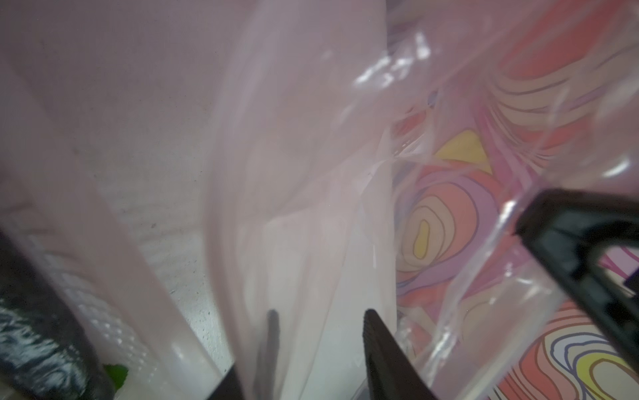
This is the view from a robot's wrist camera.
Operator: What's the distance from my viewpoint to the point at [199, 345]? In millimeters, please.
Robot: The point at [199, 345] sits about 201 millimeters away.
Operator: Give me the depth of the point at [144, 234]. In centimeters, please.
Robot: Roughly 16.8 centimeters from the viewpoint.
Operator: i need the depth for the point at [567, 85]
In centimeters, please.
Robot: I'd say 35.7 centimeters.
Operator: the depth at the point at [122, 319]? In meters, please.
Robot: It's 0.161 meters away.
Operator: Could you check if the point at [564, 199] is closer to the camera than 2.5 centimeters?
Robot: No
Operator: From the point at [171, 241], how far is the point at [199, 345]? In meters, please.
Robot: Estimated: 0.094 meters.
